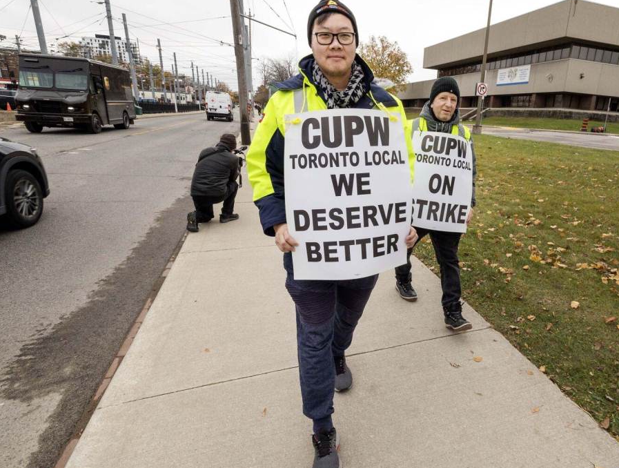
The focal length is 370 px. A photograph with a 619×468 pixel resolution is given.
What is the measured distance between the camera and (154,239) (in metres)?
5.07

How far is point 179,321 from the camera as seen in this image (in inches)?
124

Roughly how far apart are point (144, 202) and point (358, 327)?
5215 millimetres

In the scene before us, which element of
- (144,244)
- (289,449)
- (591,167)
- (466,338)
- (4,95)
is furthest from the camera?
(4,95)

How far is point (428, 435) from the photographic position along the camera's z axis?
6.79 feet

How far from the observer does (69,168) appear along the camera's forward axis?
9.22m

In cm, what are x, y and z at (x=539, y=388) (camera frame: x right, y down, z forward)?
(150, 101, 239)

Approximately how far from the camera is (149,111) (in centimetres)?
4910

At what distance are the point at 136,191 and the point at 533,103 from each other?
46.3m

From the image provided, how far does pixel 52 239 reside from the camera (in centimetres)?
495

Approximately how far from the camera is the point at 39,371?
260 centimetres

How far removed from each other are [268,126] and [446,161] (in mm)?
1770

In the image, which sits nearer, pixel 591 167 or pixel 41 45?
pixel 591 167

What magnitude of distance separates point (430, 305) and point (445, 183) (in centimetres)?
117

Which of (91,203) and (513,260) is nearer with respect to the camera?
(513,260)

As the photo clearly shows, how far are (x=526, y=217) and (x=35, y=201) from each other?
7.49m

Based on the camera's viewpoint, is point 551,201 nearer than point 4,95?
Yes

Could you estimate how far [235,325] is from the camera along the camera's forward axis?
3085 mm

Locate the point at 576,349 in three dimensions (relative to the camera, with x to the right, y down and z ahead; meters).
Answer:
(2.03, 0.88, 2.79)

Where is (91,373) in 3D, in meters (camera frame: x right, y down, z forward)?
(-1.48, 0.95, 2.58)

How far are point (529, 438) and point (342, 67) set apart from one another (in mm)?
2195

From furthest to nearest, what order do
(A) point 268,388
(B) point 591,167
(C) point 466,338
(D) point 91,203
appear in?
(B) point 591,167 > (D) point 91,203 > (C) point 466,338 > (A) point 268,388

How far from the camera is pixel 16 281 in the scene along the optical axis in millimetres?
3827
